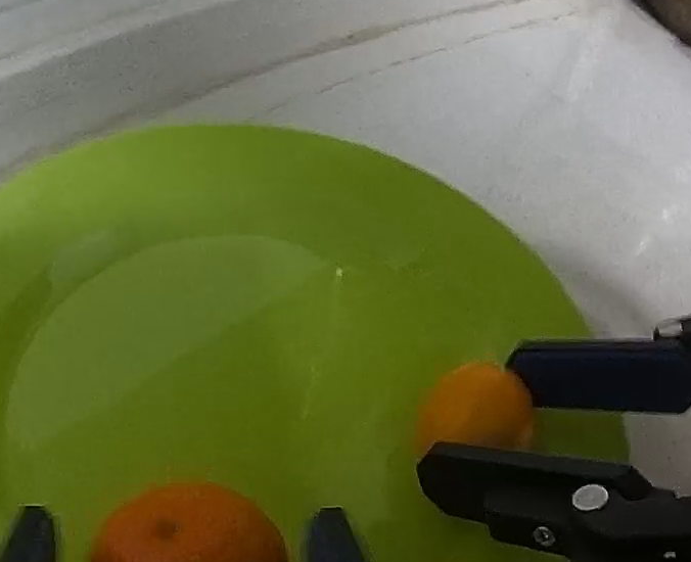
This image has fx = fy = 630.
Tell me the distance from the viewpoint to point column 339, row 106.
A) 0.419 meters
B) 0.285 meters
Answer:
B)
Guess how far point column 501, row 345 is from the lens.
A) 0.277 meters
B) 0.193 meters
Answer:
B)
does point column 297, row 515 sit closer to the lens than point column 274, row 561 does
A) Yes
B) No
Answer:
B)
